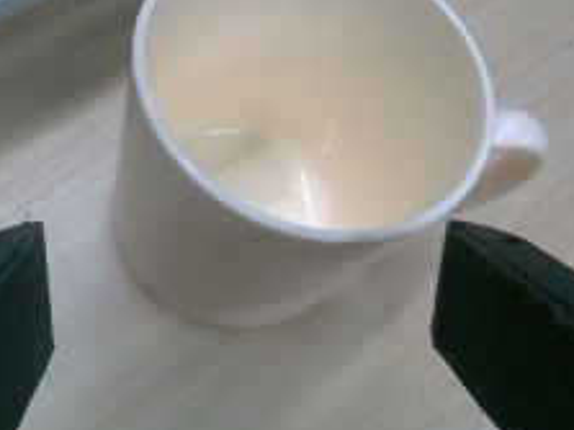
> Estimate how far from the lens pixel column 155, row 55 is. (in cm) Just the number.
13.7
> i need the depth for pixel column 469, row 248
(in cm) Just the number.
9.6
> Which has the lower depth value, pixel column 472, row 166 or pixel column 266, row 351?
pixel column 472, row 166
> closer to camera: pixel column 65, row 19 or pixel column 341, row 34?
pixel column 341, row 34
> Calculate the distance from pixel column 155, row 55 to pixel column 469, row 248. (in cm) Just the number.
8.7
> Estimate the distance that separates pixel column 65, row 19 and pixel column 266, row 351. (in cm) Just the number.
15.1
